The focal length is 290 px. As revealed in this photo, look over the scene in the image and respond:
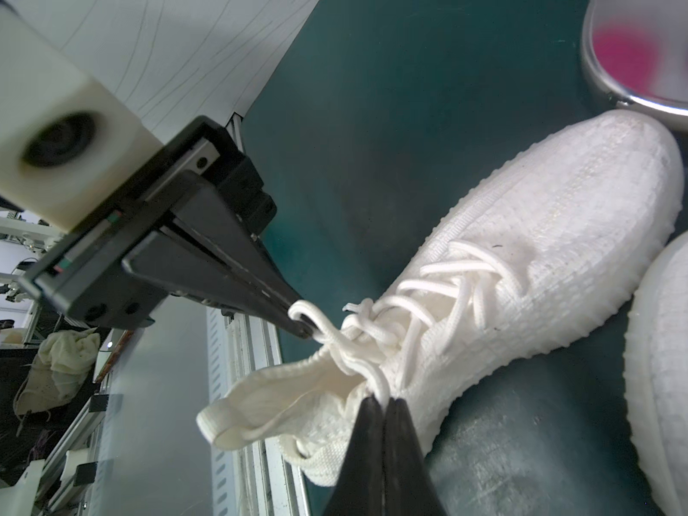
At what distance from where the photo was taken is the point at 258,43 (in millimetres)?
538

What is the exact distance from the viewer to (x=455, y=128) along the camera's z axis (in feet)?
0.73

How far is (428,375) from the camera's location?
11.5 cm

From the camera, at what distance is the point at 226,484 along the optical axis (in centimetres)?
29.4

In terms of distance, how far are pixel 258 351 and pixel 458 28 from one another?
35.6 centimetres

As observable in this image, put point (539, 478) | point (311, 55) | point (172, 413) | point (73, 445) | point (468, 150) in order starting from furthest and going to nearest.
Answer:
point (73, 445)
point (311, 55)
point (172, 413)
point (468, 150)
point (539, 478)

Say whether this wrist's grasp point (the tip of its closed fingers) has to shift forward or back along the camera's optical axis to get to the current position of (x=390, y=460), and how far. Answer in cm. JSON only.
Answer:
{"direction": "back", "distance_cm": 2.7}

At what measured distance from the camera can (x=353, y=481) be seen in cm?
6.3

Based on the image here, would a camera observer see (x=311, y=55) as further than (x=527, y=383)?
Yes

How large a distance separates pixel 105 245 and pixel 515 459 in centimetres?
21.2

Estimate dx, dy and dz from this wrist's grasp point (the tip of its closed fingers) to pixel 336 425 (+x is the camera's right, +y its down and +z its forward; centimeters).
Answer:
(-1.4, 2.5, 4.4)

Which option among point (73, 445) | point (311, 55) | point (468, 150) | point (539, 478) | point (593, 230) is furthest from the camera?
point (73, 445)

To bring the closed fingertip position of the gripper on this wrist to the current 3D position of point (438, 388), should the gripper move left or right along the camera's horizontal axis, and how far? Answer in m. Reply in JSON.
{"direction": "right", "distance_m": 0.031}

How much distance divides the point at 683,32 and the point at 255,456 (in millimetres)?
398

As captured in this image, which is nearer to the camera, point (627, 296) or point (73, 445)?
point (627, 296)

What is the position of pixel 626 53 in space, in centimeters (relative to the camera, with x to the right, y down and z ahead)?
(14.7, -10.0, 13.4)

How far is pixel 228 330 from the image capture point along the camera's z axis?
375 millimetres

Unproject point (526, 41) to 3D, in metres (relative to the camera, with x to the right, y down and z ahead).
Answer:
(0.137, -0.152, 0.201)

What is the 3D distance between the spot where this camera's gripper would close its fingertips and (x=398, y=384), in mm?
21

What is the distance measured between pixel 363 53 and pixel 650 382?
1.276 ft

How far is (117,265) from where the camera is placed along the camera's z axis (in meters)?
0.13

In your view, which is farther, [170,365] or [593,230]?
[170,365]

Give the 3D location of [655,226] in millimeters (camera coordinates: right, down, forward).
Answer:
(127, -12, 105)

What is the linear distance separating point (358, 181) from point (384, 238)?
0.07 meters

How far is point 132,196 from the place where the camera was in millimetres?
142

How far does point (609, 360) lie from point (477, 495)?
0.308 feet

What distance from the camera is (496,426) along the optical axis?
0.493ft
